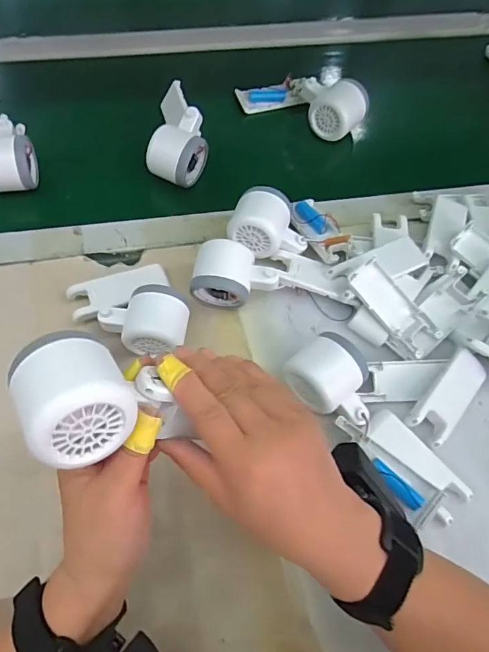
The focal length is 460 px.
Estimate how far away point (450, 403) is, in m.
0.427
